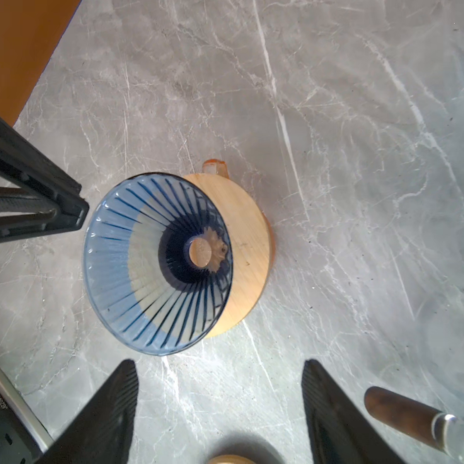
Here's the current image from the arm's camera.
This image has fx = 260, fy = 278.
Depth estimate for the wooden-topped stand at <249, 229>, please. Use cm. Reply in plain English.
The camera sees the wooden-topped stand at <249, 229> at a depth of 19.2 cm.
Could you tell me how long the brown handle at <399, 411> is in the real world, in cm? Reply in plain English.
The longest side of the brown handle at <399, 411> is approximately 5.8 cm.
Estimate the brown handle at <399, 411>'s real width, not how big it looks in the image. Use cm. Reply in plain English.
Side to side, the width of the brown handle at <399, 411> is about 2.2 cm.
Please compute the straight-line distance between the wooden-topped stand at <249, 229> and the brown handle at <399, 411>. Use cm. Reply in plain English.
The straight-line distance between the wooden-topped stand at <249, 229> and the brown handle at <399, 411> is 15.5 cm.
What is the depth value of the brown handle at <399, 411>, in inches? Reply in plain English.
The brown handle at <399, 411> lies at roughly 7.0 in from the camera.
